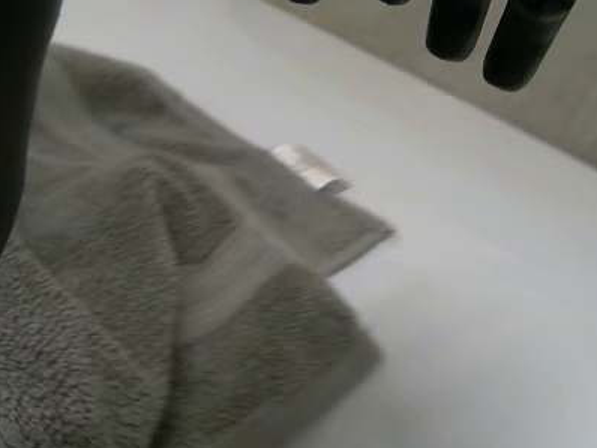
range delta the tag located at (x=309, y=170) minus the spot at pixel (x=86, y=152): 3 in
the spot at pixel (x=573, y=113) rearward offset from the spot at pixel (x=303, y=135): 5 in
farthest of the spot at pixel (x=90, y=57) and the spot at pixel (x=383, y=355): the spot at pixel (x=90, y=57)
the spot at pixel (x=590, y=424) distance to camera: 12 in
